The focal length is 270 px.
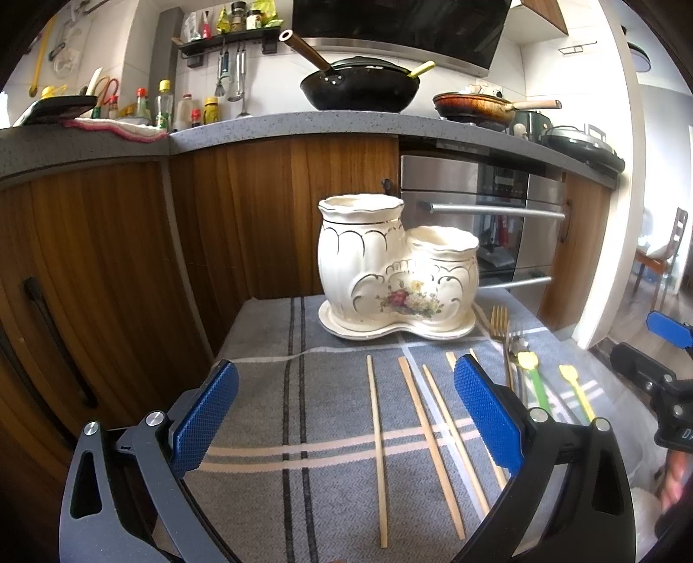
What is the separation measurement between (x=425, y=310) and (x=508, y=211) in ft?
1.54

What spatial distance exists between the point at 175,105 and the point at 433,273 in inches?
43.54

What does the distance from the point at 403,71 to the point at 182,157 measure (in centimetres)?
59.3

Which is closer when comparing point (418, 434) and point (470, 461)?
point (470, 461)

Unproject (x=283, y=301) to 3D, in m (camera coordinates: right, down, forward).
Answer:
(-0.093, 0.023, 0.385)

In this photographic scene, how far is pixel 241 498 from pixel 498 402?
0.590ft

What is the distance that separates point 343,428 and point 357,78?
723 mm

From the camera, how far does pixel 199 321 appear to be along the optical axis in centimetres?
56.3

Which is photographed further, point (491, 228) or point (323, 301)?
point (491, 228)

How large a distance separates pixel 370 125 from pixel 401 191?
0.514 ft

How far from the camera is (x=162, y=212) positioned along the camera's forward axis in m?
0.41

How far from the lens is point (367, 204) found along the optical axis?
28.9cm

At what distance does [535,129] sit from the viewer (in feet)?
2.78

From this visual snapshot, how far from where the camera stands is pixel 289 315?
0.35 m

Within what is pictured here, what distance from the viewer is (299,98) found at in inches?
33.25

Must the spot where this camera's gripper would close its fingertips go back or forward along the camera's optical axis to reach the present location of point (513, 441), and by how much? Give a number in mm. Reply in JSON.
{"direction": "back", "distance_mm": 72}

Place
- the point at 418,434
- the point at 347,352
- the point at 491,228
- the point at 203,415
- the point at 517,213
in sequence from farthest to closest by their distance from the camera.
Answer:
the point at 491,228 → the point at 517,213 → the point at 347,352 → the point at 418,434 → the point at 203,415

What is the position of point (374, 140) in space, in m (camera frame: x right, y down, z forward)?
(0.054, -0.288, 0.470)

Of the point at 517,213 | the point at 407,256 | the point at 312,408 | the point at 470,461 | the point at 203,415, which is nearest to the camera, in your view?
the point at 203,415

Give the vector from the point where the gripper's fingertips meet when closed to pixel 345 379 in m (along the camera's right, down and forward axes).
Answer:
(-0.001, 0.056, 0.121)

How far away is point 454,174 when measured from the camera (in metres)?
0.53

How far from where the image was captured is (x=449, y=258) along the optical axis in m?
0.24

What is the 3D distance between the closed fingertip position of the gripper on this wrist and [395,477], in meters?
0.11

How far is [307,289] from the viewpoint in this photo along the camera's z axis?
58.6 centimetres

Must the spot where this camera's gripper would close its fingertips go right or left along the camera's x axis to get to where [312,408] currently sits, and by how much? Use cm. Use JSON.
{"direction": "left", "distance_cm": 3.1}

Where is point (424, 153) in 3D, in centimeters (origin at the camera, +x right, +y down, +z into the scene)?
(16.8, -28.8, 51.0)

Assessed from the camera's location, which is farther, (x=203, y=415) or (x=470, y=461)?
(x=470, y=461)
